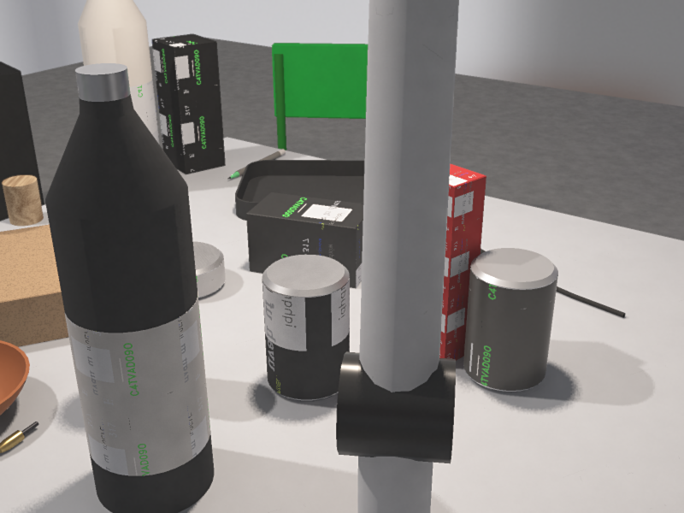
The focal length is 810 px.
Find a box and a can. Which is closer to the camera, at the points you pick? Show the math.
Box: pixel (190, 102), depth ≈ 118.0 cm
Can: pixel (510, 319), depth ≈ 67.8 cm
Comparison: 67.8 < 118.0
Answer: can
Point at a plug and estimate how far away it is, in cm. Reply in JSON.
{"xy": [15, 438], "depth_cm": 64.8}
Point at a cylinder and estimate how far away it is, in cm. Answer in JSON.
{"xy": [22, 200], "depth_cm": 103.4}
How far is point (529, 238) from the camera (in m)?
1.006
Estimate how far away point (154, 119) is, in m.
1.124
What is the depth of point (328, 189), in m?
1.153
